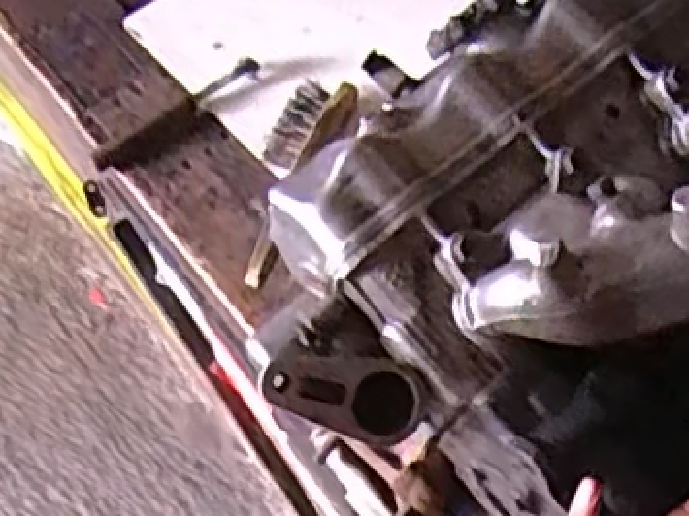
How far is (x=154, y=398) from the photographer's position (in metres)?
1.570

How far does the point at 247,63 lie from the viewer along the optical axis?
100.7cm

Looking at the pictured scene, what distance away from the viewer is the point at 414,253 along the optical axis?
1.734ft

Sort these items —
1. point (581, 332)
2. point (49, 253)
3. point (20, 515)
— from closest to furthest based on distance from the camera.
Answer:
point (581, 332), point (20, 515), point (49, 253)

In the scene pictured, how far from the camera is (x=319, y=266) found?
564 mm

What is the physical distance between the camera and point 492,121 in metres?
0.549

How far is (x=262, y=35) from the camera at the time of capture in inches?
40.48

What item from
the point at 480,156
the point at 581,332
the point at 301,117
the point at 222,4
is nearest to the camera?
the point at 581,332

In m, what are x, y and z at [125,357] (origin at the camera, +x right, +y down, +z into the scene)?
(-0.317, 0.145, 1.610)

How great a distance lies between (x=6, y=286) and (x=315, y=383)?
1323 mm

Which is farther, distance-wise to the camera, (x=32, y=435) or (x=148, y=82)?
(x=32, y=435)

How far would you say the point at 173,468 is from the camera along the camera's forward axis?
1.529m

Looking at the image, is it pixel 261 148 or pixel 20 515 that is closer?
pixel 261 148

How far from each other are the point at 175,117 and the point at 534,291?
0.592m

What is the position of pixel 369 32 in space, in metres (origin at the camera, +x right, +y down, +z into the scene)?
(0.023, -0.206, 1.004)

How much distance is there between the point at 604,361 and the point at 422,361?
87 millimetres

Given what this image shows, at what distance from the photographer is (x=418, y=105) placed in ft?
1.862

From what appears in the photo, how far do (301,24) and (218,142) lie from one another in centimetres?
14.6

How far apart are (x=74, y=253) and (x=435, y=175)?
4.196 feet

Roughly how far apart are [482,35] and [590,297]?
0.186m

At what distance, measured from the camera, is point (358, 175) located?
539 mm

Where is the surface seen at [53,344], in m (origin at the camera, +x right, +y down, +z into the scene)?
(-0.431, 0.128, 1.655)

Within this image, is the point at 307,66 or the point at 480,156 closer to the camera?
the point at 480,156
